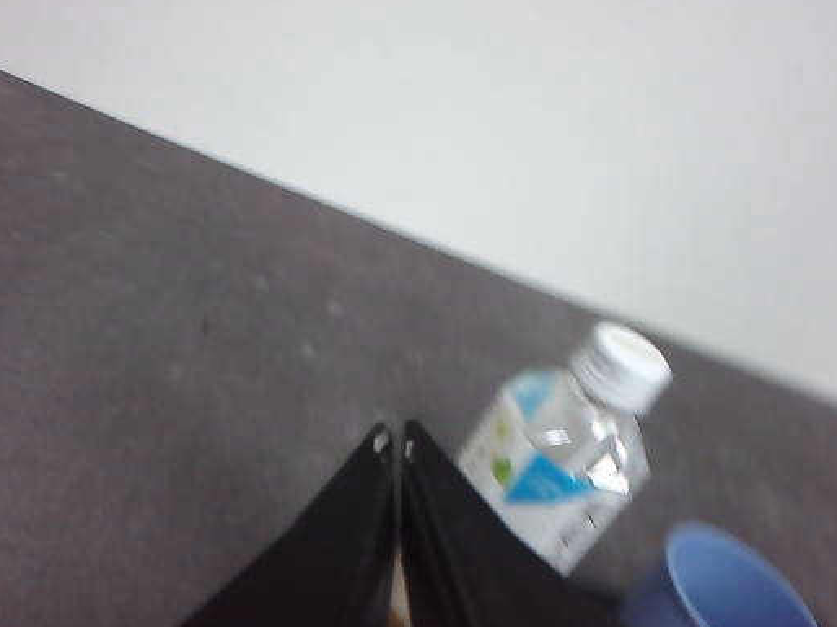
A curtain is lowered over the photo from its top edge. Which of the oolong bottle @ column 565, row 450 or the blue cup gets covered first?
a) the oolong bottle
b) the blue cup

a)

In a swap of the blue cup and the oolong bottle @ column 565, row 450, is the blue cup's trip across the image toward the right or left?
a) left
b) right

a)

Looking from the camera, should the label 'the blue cup is on the left of the oolong bottle @ column 565, row 450' be rejected?
a) yes
b) no

a)

If the gripper ignored the item closer to the image's bottom edge, which of the oolong bottle @ column 565, row 450 or the blue cup would it pick?
a) the blue cup
b) the oolong bottle

b)

